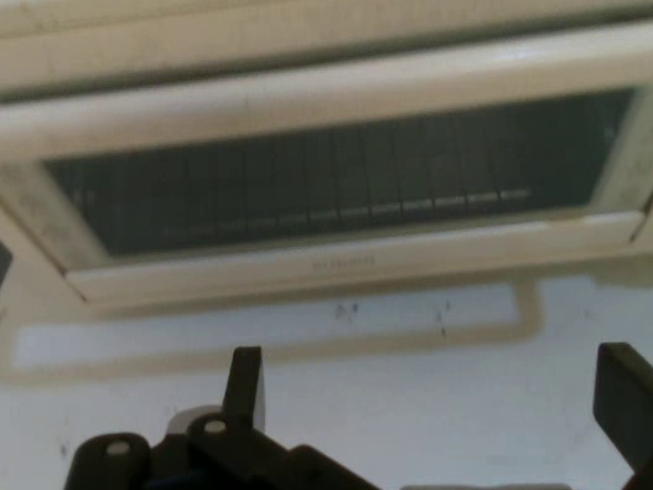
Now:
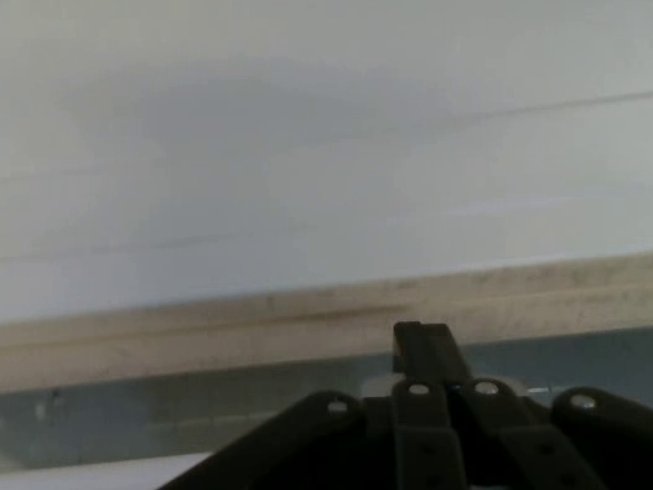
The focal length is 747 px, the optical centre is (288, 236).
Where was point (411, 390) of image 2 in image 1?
on the gripper
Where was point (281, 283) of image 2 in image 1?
out of view
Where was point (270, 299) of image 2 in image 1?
out of view
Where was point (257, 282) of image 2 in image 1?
out of view
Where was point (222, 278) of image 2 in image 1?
out of view
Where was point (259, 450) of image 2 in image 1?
on the gripper
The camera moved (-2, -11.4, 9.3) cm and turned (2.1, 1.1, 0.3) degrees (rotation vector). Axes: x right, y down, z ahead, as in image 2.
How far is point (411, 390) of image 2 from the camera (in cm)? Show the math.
Same point in image 1: it moves with the camera, so can't triangulate
Depth ≈ 13.9 cm
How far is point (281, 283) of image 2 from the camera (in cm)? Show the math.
Same point in image 1: out of view, so can't triangulate
Depth ≈ 22.2 cm
